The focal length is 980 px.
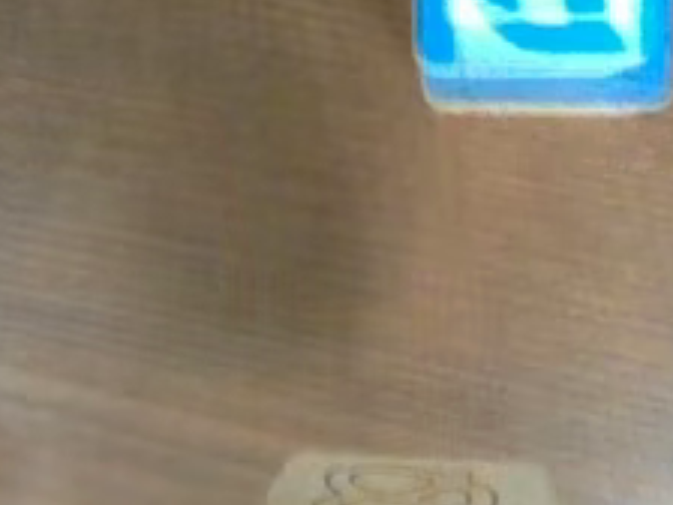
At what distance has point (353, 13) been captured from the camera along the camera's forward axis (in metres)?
0.152

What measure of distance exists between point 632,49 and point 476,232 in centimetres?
4.5

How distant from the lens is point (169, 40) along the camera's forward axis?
0.513ft

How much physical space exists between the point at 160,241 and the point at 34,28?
0.040 metres

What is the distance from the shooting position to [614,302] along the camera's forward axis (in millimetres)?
152

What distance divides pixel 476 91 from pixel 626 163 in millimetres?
35

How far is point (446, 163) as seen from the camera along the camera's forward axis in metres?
0.153

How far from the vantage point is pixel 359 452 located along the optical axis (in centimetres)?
15.9

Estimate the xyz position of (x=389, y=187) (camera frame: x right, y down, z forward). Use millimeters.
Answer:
(9, -10, 154)

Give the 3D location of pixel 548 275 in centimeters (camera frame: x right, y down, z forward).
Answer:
(3.4, 0.3, 15.3)

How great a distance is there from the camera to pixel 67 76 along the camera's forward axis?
159mm

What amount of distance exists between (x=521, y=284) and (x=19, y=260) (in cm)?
8.2

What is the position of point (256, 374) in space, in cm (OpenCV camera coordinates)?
(-1.2, 2.0, 16.0)

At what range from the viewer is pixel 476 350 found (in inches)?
6.11

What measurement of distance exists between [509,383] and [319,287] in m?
0.034

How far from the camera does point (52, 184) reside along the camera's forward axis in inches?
6.35

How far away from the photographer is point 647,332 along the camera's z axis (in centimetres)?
15.2
